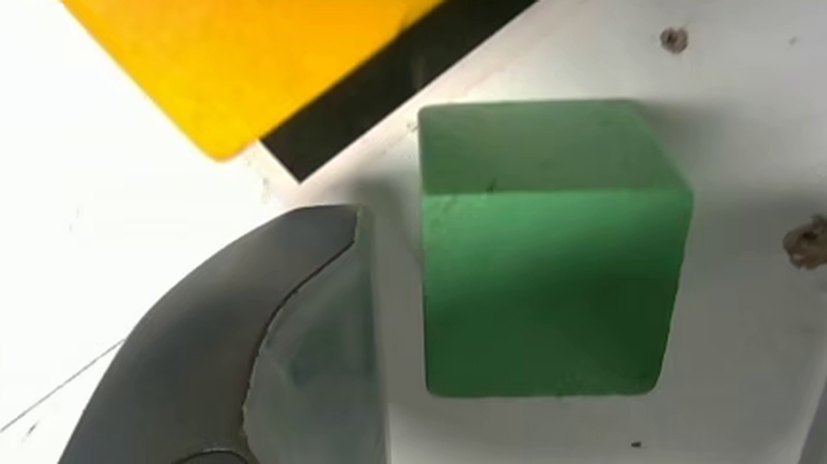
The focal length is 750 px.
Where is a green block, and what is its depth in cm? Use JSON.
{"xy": [555, 202], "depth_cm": 10.6}
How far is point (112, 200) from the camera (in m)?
0.16
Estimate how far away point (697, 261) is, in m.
0.16
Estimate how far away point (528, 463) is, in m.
0.19
